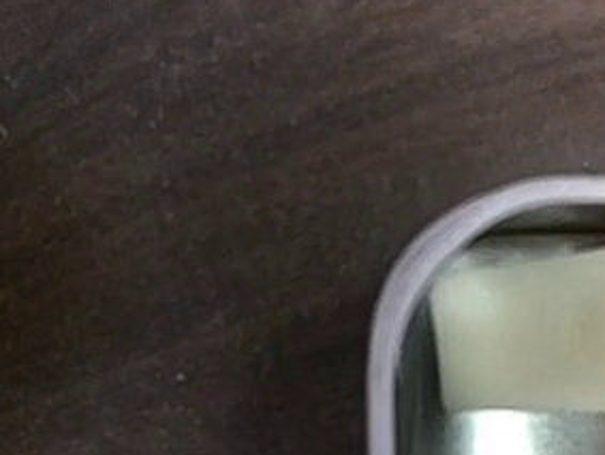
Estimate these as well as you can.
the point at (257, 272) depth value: 15.3 centimeters
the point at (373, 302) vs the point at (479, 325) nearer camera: the point at (479, 325)
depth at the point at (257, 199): 15.5 centimeters
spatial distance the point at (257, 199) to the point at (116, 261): 3.6 centimeters
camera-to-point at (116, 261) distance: 16.2 centimeters
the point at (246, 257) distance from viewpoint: 15.4 centimeters
